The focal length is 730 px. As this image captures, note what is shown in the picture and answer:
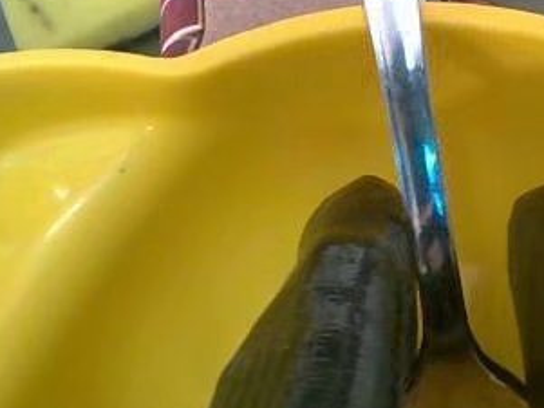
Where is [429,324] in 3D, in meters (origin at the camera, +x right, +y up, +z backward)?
(0.021, -0.016, -0.095)

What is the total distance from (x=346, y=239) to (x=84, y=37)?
14.43 inches

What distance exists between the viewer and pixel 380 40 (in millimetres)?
88

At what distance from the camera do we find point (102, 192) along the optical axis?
0.350 ft

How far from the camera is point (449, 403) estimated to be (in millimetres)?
94

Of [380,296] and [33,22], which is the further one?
[33,22]

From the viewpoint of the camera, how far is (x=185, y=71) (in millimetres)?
98

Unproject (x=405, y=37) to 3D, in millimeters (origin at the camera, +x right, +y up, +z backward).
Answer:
(16, 20, -87)

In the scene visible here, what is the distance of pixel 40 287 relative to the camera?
4.23 inches

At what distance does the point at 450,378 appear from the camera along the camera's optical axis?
0.309 feet

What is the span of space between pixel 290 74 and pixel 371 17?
0.062ft

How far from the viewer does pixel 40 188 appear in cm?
10.7

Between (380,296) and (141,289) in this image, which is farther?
(141,289)

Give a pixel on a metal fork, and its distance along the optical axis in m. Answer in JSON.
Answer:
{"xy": [385, 11], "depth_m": 0.087}

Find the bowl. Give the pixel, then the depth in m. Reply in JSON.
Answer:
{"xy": [29, 231], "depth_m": 0.106}

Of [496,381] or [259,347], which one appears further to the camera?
[496,381]

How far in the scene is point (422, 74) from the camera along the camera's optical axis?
0.289ft

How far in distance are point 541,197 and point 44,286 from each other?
6.9 centimetres
